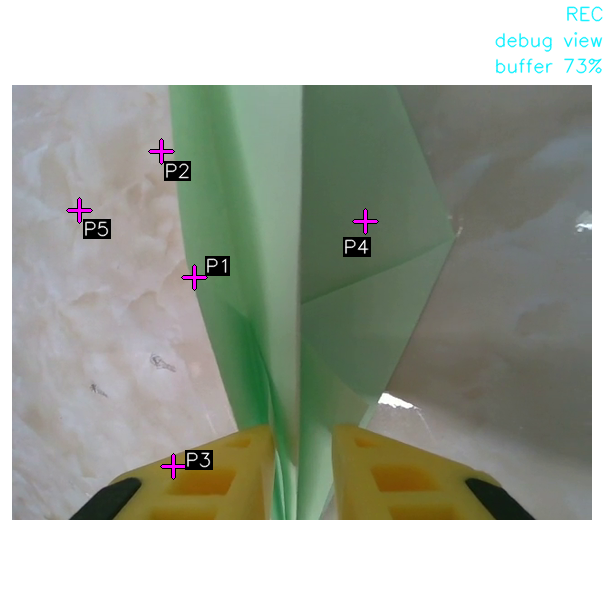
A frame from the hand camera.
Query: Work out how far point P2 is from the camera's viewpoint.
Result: 121 millimetres or so.
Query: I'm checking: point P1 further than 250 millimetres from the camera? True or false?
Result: false
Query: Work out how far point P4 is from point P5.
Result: I'd say 123 millimetres.
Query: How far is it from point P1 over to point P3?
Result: approx 73 millimetres
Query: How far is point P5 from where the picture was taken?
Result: That's 147 millimetres.
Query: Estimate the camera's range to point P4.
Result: It's roughly 95 millimetres from the lens.
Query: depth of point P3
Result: Roughly 69 millimetres.
